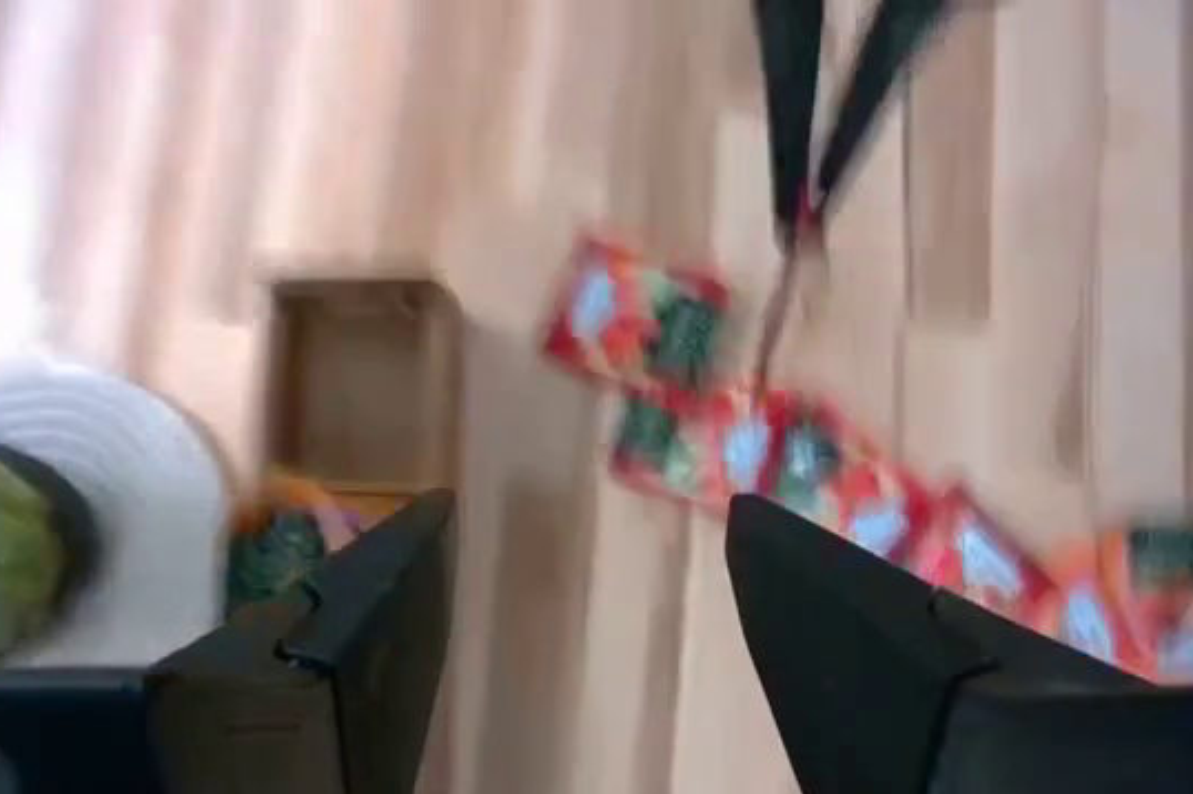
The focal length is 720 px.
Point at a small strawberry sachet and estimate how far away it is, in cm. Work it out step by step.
Position in the image: (633, 331)
Edge pixels: (561, 294), (715, 343)
Size in the image = √((715 - 561)² + (343 - 294)²) = 162 px
True size ≈ 7.2 cm
Depth = focal length × true size / size in the image = 720 × 7.2 / 162 = 32.0 cm
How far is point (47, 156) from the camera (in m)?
0.34
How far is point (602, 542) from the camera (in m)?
0.31
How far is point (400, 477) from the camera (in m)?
0.31
